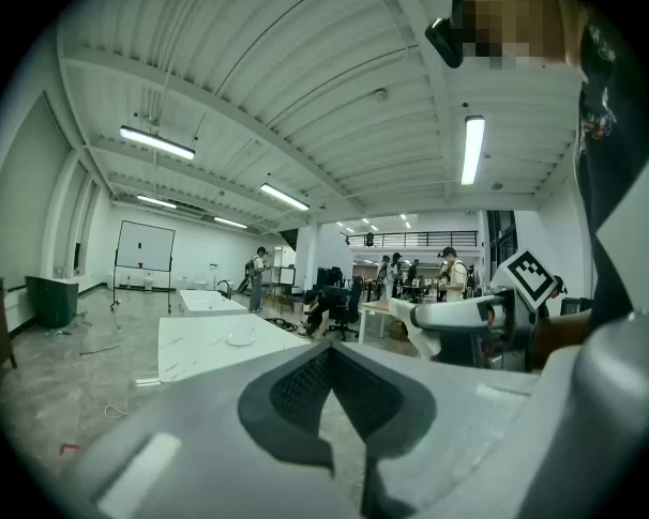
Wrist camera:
Can you tell me which is farther away, the spot at pixel <270, 195> or the spot at pixel <316, 211>? the spot at pixel <316, 211>
How far from the camera would you say the spot at pixel <220, 273> is, in cm? 522cm
How far does the spot at pixel <224, 163> lie from the point of view of this shot, in cm? 248cm
Estimate the true distance between the spot at pixel <270, 195> and the spot at pixel <220, 273>. In cm, please. 347cm
Camera-to-spot at pixel <359, 131> range, in cm? 169cm
How much distance separates the camera from the spot at pixel <386, 326>, in cm? 339cm
Roughly how far is the spot at pixel <317, 257> from the spot at pixel <224, 163> in the actual scene, in cm? 329cm
What's the depth to the spot at pixel <317, 257>, in cm? 473cm
